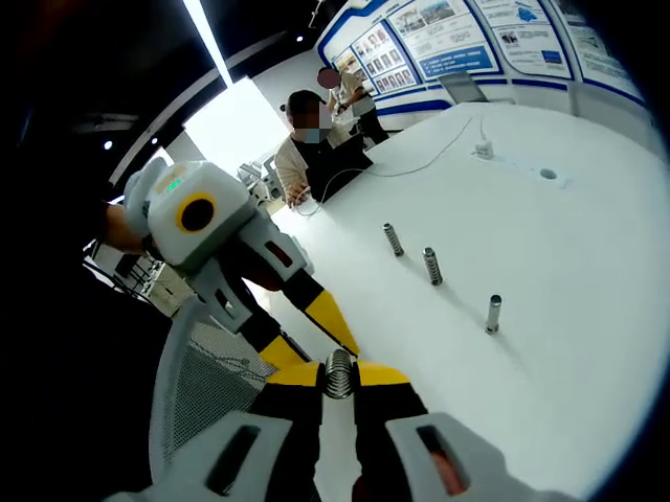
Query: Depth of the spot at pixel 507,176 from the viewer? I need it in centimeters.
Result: The range from the camera to the spot at pixel 507,176 is 31.9cm.
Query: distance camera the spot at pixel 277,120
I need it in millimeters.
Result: Measured from the camera, the spot at pixel 277,120 is 3573mm away.
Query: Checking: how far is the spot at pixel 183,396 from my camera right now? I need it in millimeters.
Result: The estimated depth of the spot at pixel 183,396 from the camera is 192mm.
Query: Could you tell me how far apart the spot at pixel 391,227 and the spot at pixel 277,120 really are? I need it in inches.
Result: The distance of the spot at pixel 391,227 from the spot at pixel 277,120 is about 173.4in.
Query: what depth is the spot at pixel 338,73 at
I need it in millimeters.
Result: The spot at pixel 338,73 sits 1663mm from the camera.
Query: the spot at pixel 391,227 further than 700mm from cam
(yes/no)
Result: no
